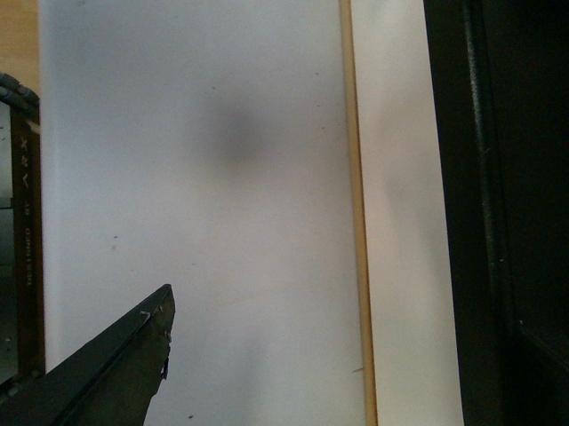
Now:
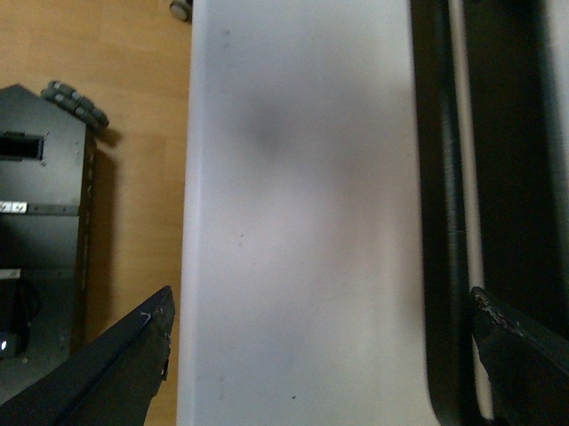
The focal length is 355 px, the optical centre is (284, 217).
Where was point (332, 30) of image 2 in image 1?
out of view
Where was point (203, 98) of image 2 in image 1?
[53, 71]
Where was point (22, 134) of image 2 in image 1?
out of view
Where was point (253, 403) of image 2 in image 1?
out of view
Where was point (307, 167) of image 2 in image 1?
[196, 149]
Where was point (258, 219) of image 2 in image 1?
[135, 217]
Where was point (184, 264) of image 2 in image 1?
[43, 277]
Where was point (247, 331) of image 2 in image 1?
hidden
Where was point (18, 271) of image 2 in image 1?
out of view
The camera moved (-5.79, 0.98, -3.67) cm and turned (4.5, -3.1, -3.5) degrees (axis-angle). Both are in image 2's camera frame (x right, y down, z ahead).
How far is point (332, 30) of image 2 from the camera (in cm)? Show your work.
Same point in image 1: out of view, so can't triangulate
Estimated depth ≈ 28.8 cm
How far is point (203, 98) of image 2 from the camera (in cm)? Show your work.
Same point in image 1: (53, 71)
Lens distortion: small
Corrected for the turn = (53, 71) rotated by (-4.5, 3.1, 3.5) degrees = (93, 94)
Disparity in x = 93 - 203 = -110 px
Pixels from centre = 93 - 284 = -191 px
Depth = (focal length · move right - pixels from centre · move ahead) / disparity = (355 · (-5.79) - (-191) · (-3.67)) / (-110) = (-2055.45 - 700.97) / (-110) = -2756.42 / (-110) = 25.1 cm
